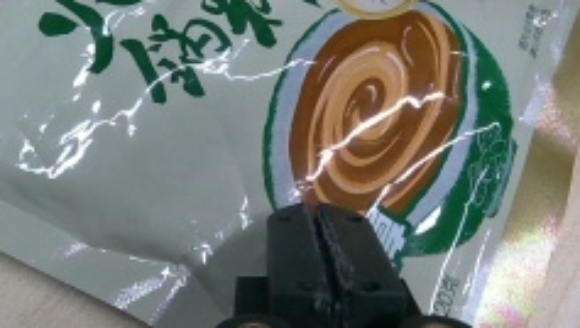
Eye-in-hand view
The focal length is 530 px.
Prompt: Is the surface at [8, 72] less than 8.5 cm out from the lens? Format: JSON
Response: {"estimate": false}

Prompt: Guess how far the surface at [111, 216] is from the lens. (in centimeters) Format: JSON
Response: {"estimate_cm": 10.8}

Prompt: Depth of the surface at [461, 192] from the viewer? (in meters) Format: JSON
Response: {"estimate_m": 0.122}

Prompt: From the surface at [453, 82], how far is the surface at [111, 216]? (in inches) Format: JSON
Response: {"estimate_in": 3.3}

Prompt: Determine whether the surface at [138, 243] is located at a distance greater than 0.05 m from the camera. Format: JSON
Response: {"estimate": true}

